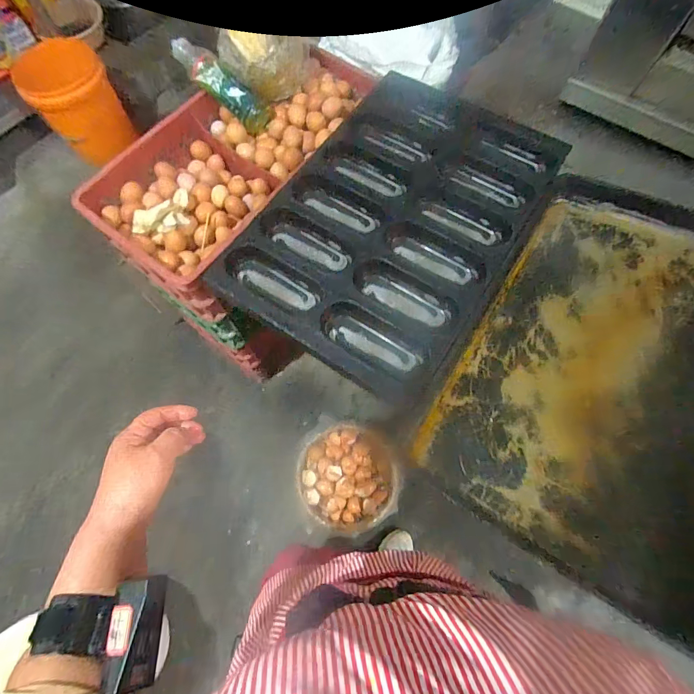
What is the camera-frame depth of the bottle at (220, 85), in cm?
84.6
